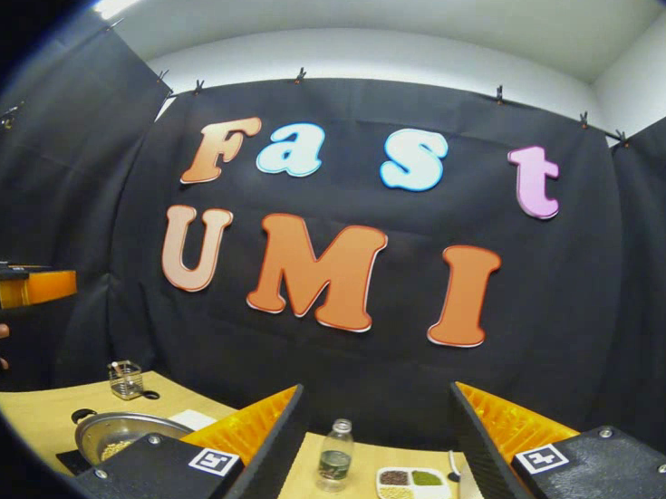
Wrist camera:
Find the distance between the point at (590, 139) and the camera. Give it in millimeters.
Around 694mm.

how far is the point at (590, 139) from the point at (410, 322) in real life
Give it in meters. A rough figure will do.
Around 1.02m.

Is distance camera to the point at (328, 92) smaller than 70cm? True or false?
False.

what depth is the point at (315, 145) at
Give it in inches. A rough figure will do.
Around 34in.

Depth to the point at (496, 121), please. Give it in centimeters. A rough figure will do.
Around 78cm.

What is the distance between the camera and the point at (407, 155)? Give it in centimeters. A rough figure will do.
Around 80cm.

